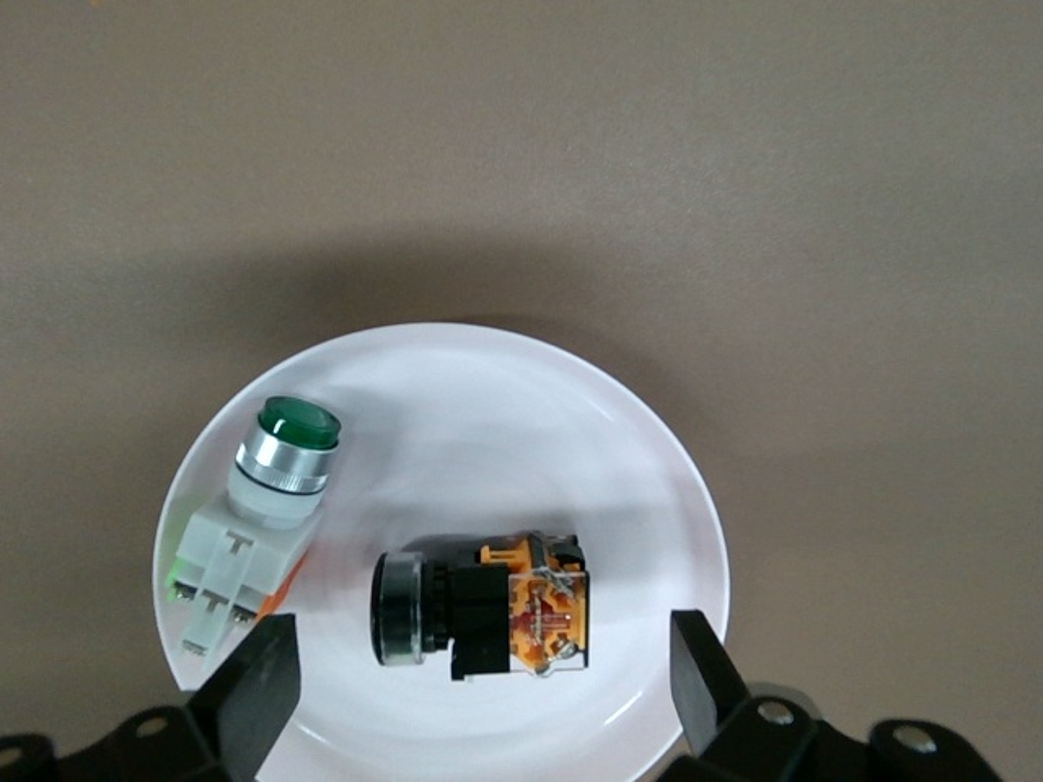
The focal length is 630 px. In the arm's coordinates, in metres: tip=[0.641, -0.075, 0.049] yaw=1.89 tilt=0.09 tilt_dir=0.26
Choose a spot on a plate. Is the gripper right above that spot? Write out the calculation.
Plate: pixel (483, 430)
Going straight down, the gripper lands at: (489, 567)
Offset right in the image ≈ -0.002 m
Offset up in the image ≈ 0.039 m
Image right, in the arm's axes = (cos(yaw), sin(yaw)) = (cos(1.89), sin(1.89)) = (-0.314, 0.949)
Image up, in the arm's axes = (-sin(yaw), cos(yaw)) = (-0.949, -0.314)
Move = offset right × image right + offset up × image up = -0.002 × (-0.314, 0.949) + 0.039 × (-0.949, -0.314) = (-0.036, -0.014) m
Goal = tip + move = (0.641, -0.075) + (-0.036, -0.014) = (0.605, -0.089) m
Distance to move = √((-0.036)² + (-0.014)²) = 0.039 m
Lined up (within 0.02 m)? 0.039 ≥ 0.02, so no
